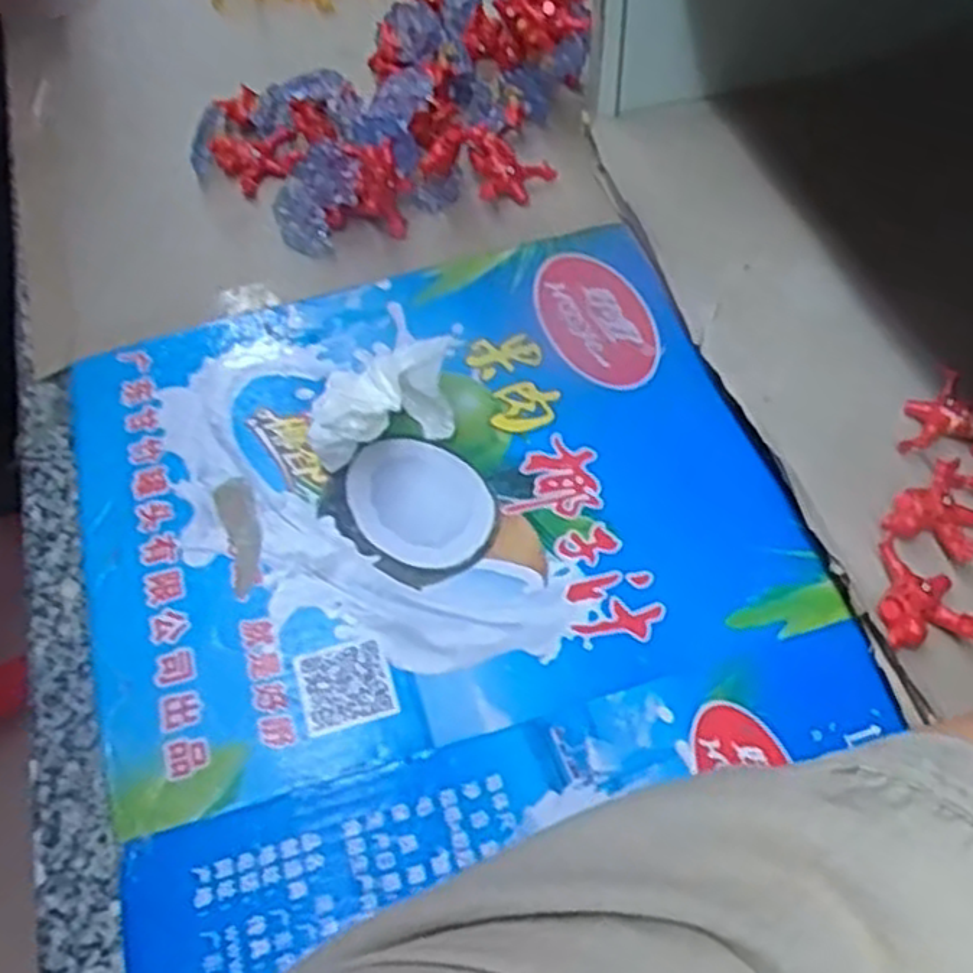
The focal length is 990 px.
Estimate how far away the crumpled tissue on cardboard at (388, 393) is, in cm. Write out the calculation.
Edges: (451, 338), (328, 472)
Actual size ≈ 8.1 cm
Apparent size = √((451 - 328)² + (472 - 338)²) = 182 px
Distance from the camera = focal length × actual size / apparent size = 990 × 8.1 / 182 = 44.1 cm
